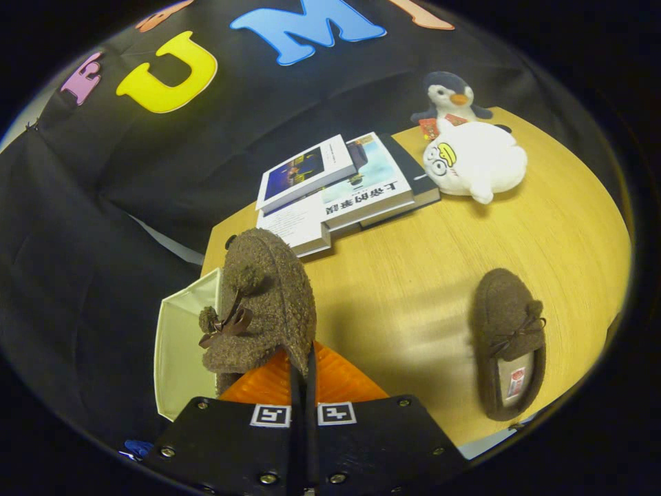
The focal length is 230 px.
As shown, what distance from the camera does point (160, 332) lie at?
293mm

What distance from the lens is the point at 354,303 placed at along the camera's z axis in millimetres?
355

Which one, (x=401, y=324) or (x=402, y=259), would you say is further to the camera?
(x=402, y=259)

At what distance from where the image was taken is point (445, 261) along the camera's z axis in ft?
1.038

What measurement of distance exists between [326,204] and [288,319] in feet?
1.036

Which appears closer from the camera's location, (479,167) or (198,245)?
(479,167)

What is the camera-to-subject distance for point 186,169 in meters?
0.623

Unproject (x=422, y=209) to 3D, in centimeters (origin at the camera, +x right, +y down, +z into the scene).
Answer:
(16.8, -8.1, 38.3)

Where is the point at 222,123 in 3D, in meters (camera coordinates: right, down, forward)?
(-0.308, -0.438, 0.526)

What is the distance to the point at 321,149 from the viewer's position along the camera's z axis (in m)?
0.483

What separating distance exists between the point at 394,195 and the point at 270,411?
35.1 cm

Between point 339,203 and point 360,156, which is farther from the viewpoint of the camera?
point 360,156

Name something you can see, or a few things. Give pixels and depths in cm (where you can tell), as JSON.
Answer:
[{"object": "brown fuzzy shoe", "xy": [263, 296], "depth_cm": 13.2}, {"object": "penguin plush", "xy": [450, 96]}, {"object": "storage box", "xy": [179, 350], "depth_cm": 31.0}, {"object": "white plush toy", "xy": [474, 160], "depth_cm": 27.7}, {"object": "black cloth wall", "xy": [85, 207]}]

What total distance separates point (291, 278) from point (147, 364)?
920mm

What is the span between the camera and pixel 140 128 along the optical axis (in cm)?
43.1

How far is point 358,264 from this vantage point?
38.9cm

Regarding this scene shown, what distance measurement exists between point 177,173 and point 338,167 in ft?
1.980

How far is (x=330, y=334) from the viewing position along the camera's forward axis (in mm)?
344
